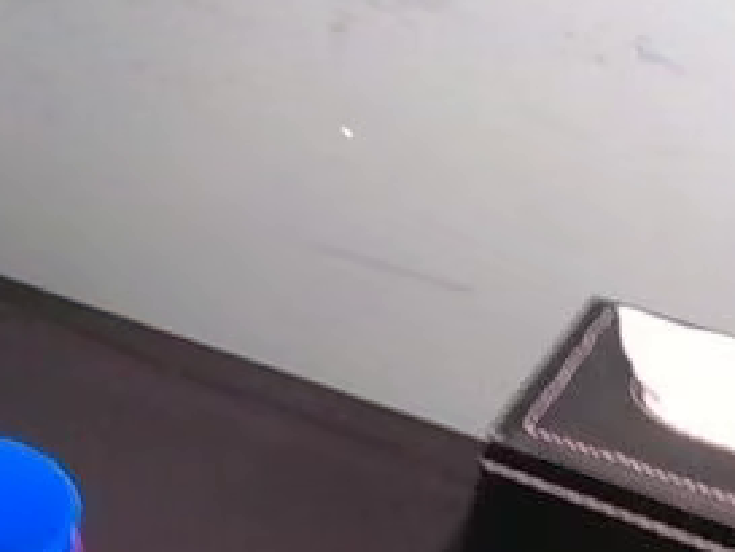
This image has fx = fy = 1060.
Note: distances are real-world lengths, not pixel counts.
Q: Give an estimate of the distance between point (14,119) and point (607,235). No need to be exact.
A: 49 cm
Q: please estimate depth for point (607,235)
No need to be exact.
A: 71 cm
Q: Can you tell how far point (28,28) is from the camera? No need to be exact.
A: 85 cm
